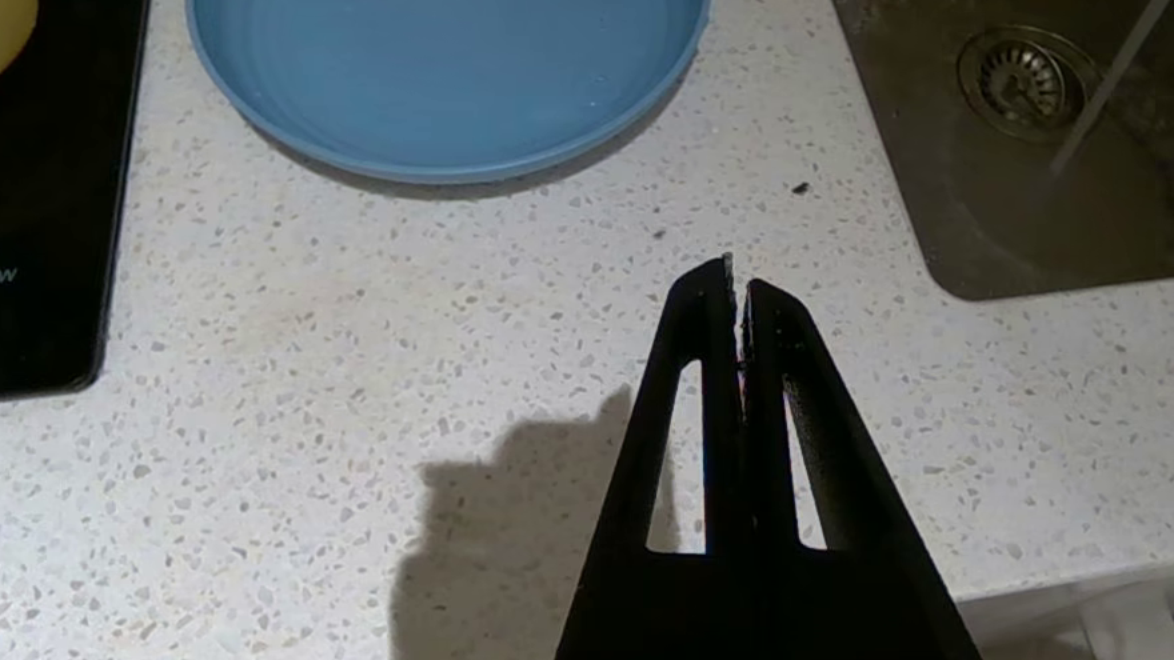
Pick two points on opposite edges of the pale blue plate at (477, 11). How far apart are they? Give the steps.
True size ≈ 19.8 cm
Opposite edges: (188, 11), (707, 11)
Apparent size = 707 - 188 = 519 px
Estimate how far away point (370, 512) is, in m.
0.272
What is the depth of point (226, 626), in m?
0.254
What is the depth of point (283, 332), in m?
0.296
